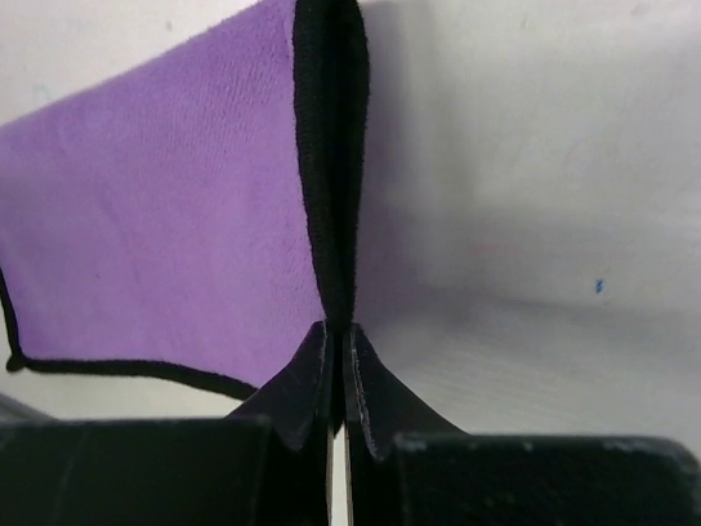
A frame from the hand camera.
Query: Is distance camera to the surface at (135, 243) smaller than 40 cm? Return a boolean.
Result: True
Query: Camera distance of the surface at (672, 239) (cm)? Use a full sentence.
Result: The surface at (672, 239) sits 13.4 cm from the camera.
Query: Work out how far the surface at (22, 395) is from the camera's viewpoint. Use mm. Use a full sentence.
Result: The surface at (22, 395) is at a depth of 387 mm.
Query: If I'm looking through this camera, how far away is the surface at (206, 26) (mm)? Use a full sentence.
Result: The surface at (206, 26) has a depth from the camera of 184 mm.
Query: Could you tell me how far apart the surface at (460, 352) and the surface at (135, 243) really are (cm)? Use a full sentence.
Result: Going straight from the surface at (460, 352) to the surface at (135, 243) covers 16.5 cm.
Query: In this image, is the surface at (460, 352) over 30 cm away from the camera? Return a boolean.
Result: False
